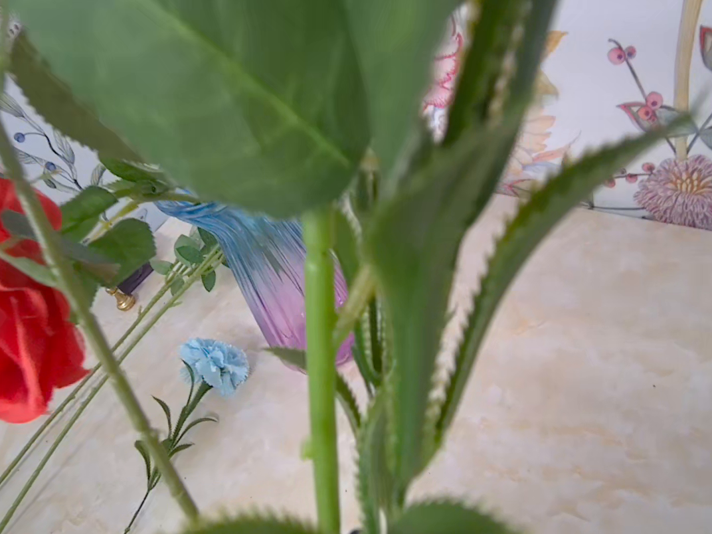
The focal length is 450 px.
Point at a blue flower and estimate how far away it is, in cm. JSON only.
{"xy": [216, 360], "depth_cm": 45.1}
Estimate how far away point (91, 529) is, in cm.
44.4
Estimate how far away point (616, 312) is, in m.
0.395
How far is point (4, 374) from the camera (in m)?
0.144
